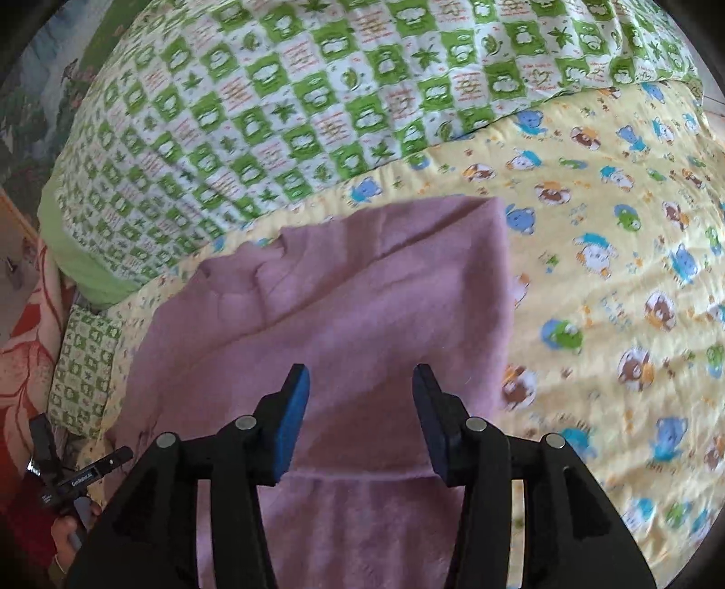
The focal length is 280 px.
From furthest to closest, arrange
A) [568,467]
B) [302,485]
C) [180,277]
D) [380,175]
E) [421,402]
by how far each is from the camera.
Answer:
[180,277] > [380,175] > [302,485] > [421,402] > [568,467]

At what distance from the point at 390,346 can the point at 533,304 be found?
0.329 ft

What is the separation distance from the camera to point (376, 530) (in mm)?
133

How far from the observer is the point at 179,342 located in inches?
12.12

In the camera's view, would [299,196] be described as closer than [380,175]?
No

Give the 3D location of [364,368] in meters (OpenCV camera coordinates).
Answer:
(0.003, 0.048, 0.190)

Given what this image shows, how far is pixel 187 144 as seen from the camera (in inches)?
9.91

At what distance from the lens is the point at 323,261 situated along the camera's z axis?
0.252 m

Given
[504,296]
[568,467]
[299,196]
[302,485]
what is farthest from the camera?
[299,196]

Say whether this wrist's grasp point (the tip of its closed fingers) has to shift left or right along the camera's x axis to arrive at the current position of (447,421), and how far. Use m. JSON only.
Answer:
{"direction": "right", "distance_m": 0.026}

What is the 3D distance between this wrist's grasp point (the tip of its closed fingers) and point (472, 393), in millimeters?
63

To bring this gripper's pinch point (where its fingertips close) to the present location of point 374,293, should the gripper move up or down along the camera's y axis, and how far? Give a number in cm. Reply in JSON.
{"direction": "up", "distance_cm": 4.0}

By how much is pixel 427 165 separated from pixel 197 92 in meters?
0.272

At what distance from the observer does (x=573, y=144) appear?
0.176 metres

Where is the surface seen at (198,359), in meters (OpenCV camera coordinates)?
(-0.186, 0.070, 0.276)

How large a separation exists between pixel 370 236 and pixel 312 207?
0.124 m

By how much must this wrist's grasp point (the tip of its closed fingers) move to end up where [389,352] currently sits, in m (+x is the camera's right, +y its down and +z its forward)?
(0.019, -0.001, 0.053)

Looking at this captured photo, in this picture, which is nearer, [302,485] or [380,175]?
[302,485]

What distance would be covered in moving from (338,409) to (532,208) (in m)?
0.212

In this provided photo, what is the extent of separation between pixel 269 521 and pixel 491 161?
1.249ft

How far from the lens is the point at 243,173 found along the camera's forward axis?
30.0 cm

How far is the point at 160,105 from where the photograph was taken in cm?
20.4

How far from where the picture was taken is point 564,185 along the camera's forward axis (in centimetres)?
17.1

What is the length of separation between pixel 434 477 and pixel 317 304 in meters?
0.152

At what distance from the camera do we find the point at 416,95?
217 mm

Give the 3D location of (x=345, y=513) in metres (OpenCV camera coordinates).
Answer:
(-0.010, 0.148, 0.150)
